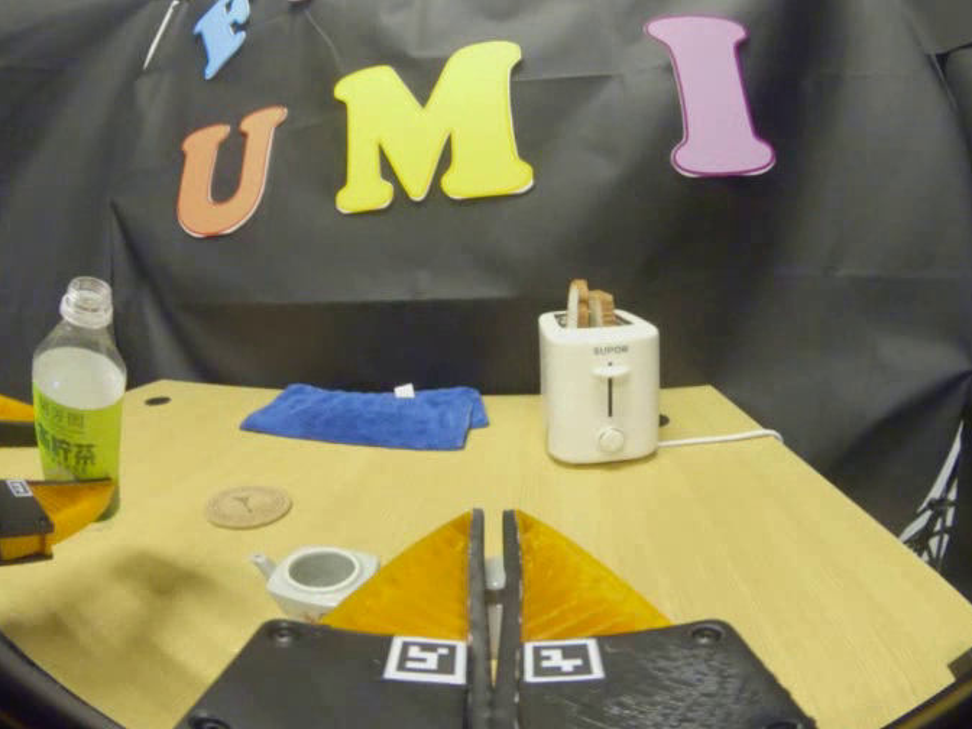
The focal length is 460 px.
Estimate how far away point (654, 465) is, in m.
0.449
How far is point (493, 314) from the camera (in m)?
0.703
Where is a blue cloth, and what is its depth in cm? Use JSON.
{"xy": [357, 418], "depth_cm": 60.6}
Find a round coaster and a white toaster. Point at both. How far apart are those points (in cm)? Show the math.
Round coaster: pixel (248, 505), depth ≈ 36.1 cm
White toaster: pixel (602, 375), depth ≈ 44.2 cm
Gap across the image ≈ 37.1 cm
Depth gap = 44.2 − 36.1 = 8.1 cm
Total distance = √(gap across the image² + depth gap²) = √(37.1² + 8.1²) = 38.0 cm
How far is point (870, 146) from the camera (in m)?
0.476
